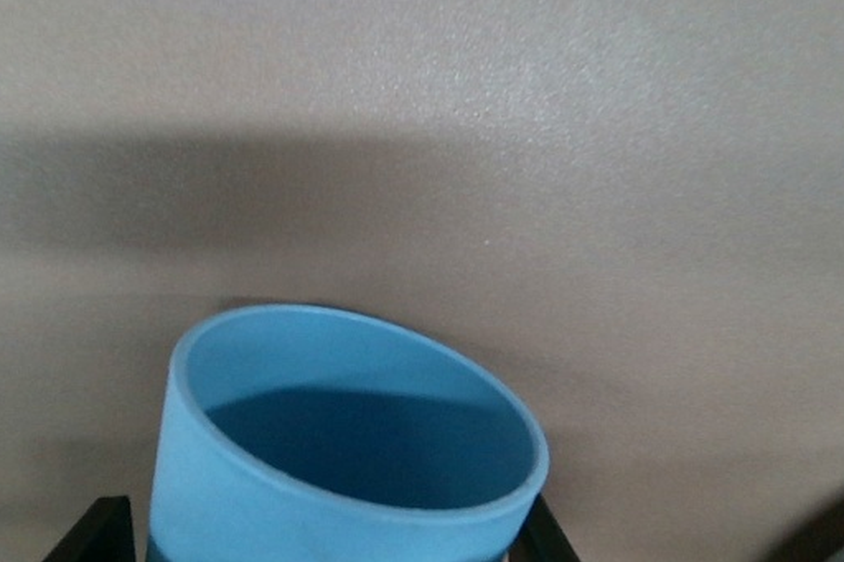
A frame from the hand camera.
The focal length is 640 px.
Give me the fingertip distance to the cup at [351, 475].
1.1 centimetres

